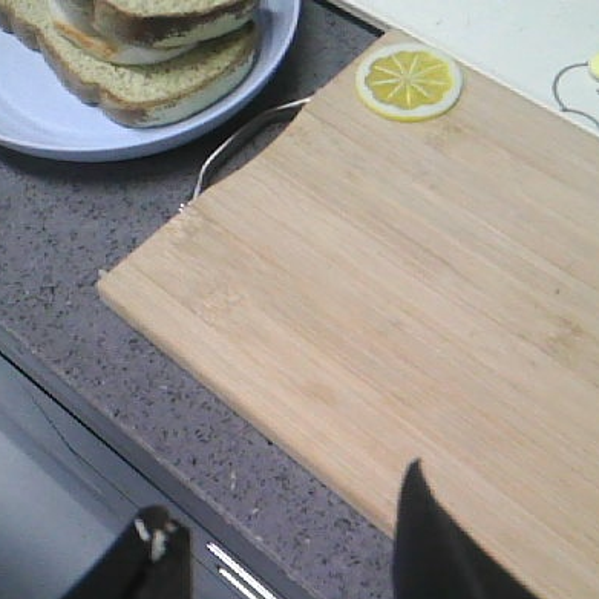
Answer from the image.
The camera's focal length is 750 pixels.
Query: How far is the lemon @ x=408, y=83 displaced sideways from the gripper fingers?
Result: It comes to 6.9 cm to the right.
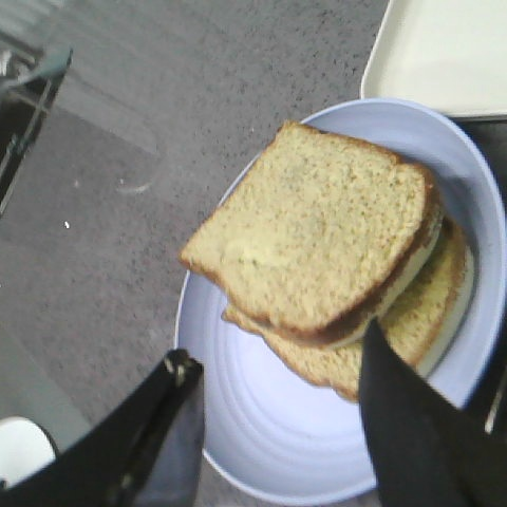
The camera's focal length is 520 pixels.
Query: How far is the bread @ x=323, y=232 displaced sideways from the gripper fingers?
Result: It comes to 2.3 cm to the right.
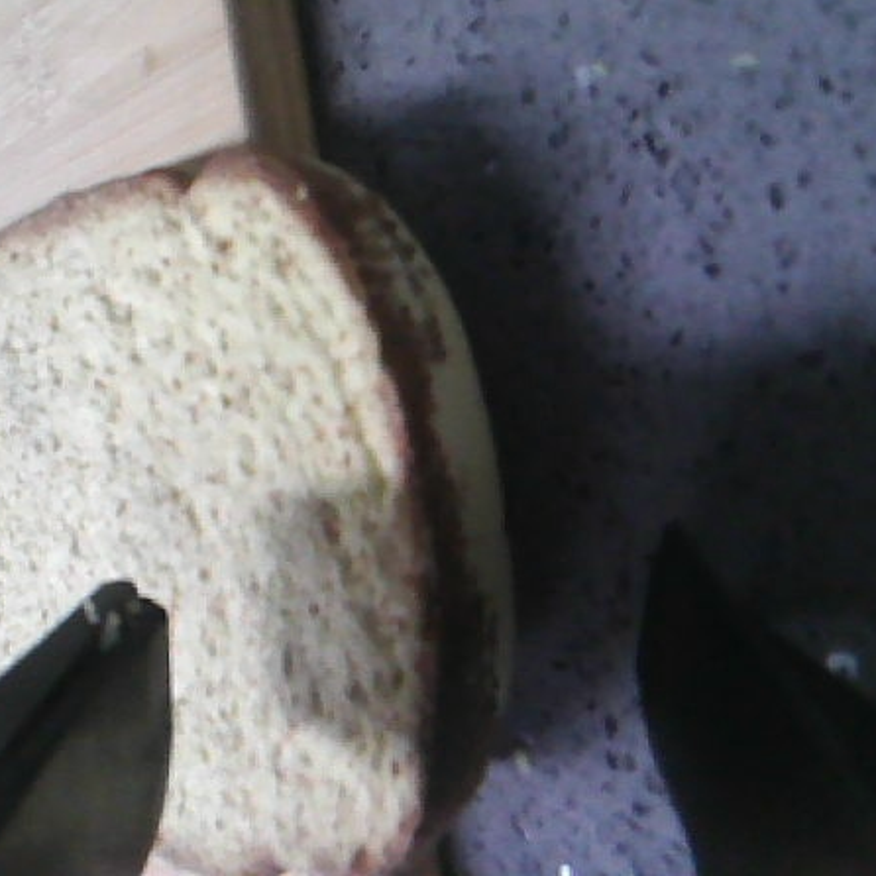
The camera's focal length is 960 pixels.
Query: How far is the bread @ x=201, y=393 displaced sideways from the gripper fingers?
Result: It comes to 2.9 cm to the left.
